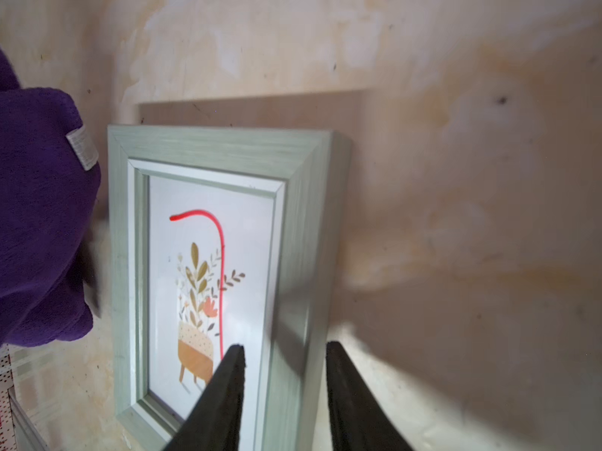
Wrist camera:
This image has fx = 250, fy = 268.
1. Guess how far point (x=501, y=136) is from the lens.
7.9 centimetres
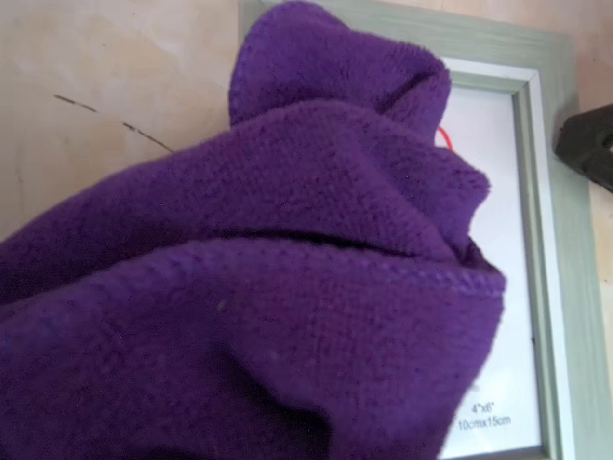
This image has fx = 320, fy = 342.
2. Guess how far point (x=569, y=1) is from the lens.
14.8 centimetres
